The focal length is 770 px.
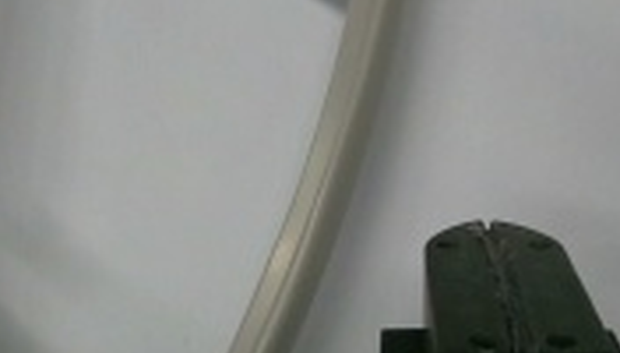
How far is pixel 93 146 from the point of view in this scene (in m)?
0.16

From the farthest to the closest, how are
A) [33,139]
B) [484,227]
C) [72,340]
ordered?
[33,139] → [72,340] → [484,227]

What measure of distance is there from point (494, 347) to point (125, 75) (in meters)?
0.11

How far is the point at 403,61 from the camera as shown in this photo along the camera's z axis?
0.15 meters

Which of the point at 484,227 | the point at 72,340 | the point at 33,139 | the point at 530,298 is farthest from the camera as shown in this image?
the point at 33,139

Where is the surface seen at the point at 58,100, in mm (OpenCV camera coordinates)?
(-50, -15, 164)

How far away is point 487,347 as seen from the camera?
0.243 feet

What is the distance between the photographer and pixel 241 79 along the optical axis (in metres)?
0.15

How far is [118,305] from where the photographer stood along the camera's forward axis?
0.14 metres

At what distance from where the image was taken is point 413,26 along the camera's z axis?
151 mm

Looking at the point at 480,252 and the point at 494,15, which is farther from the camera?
the point at 494,15

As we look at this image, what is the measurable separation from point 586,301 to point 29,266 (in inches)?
4.16

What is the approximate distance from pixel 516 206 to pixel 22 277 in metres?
0.09

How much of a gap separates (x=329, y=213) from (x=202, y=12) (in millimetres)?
55

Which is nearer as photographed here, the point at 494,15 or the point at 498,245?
the point at 498,245

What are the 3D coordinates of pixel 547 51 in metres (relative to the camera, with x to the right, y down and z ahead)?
(0.045, -0.023, 0.141)

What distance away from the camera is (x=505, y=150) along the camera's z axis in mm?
134

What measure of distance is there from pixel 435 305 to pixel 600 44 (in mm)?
79

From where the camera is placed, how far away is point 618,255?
0.393ft

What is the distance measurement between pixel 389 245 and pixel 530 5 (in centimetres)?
5.5

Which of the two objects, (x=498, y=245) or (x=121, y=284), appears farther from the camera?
(x=121, y=284)

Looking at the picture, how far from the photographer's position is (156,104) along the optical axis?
0.16 meters

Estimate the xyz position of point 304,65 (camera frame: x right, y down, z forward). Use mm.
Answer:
(0, -21, 153)
